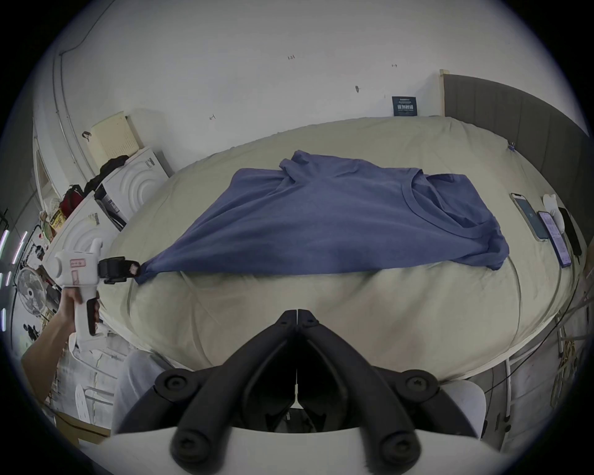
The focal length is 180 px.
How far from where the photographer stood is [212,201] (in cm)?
49.1

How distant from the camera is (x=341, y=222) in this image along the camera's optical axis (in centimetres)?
27.3

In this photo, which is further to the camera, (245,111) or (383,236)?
(245,111)

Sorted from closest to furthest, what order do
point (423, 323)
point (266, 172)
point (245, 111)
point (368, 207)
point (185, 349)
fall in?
point (423, 323)
point (185, 349)
point (368, 207)
point (266, 172)
point (245, 111)

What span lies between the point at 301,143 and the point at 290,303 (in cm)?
64.6

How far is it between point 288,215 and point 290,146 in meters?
0.47

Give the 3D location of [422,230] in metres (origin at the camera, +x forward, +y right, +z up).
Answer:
(0.213, 0.182, 0.010)

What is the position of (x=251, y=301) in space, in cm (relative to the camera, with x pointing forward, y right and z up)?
(23.2, -6.5, -9.0)

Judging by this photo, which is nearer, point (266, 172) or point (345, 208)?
point (345, 208)

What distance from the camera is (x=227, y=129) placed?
3.443ft

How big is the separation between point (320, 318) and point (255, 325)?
0.08 meters

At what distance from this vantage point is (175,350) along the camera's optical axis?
0.639 feet

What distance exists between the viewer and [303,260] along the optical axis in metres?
0.25

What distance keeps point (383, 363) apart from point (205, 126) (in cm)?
152.5

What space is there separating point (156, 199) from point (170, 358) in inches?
37.77

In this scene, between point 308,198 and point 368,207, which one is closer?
point 368,207

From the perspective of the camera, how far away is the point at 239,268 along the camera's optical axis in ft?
0.88

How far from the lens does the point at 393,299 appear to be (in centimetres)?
18.2

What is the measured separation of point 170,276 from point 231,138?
1.15 meters

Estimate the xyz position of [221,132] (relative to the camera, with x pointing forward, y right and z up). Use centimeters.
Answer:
(107.0, -56.3, 77.4)

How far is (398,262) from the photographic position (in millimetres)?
209

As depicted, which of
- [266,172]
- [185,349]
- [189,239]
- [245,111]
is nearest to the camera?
[185,349]

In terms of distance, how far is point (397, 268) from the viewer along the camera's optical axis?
0.21m
